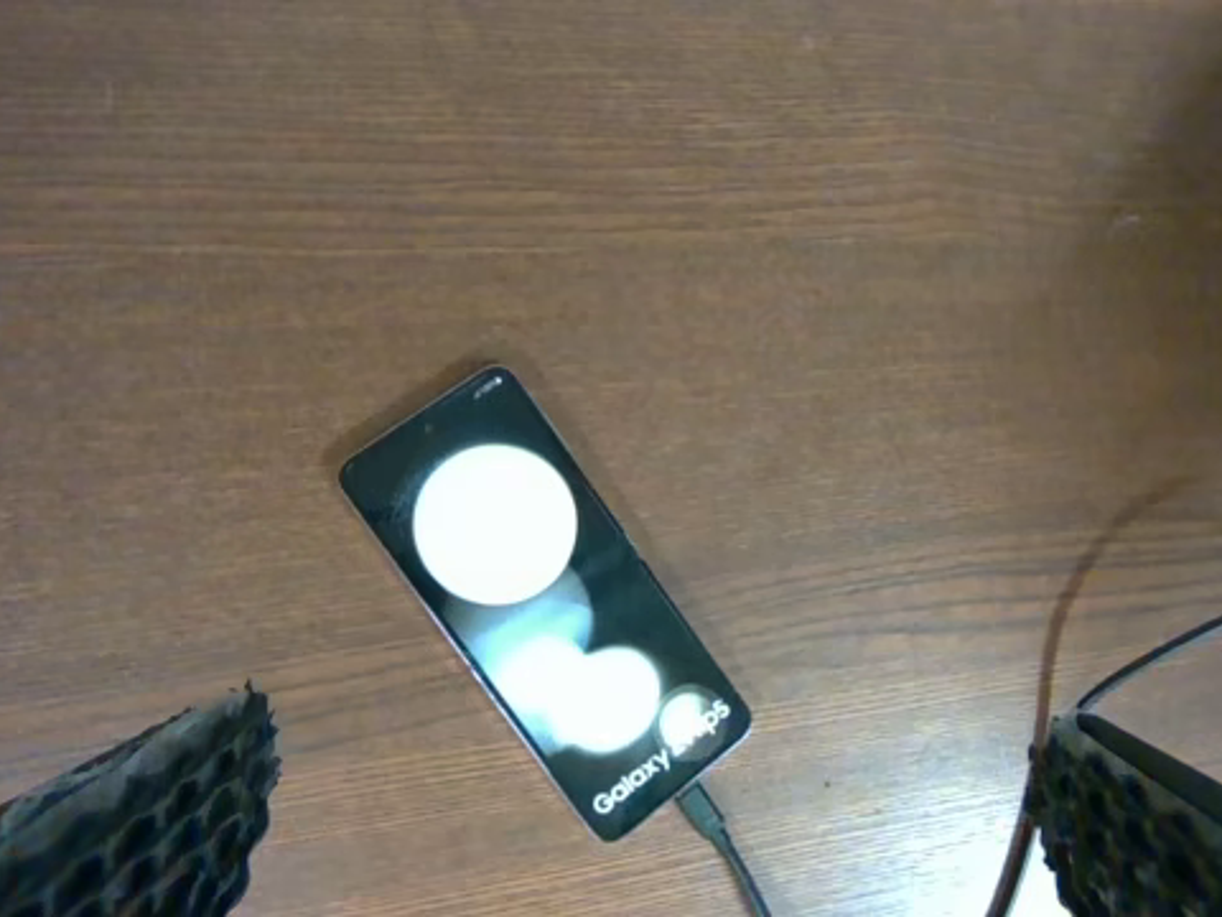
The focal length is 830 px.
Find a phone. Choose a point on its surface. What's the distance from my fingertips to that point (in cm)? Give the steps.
Where the fingertips would meet: pixel (663, 752), depth ≈ 9.5 cm
Phone: pixel (469, 487), depth ≈ 28.9 cm
Ahead = object depth − fingertip depth = 28.9 − 9.5 = 19.4 cm
Right of the fingertips ≈ -6.9 cm
Down from the fingertips ≈ -2.4 cm
Distance = √(ahead² + right² + down²) = √(19.4² + (-6.9)² + (-2.4)²) = 20.7 cm
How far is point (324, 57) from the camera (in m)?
0.296
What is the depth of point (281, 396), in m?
0.285
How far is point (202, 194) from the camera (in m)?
0.284
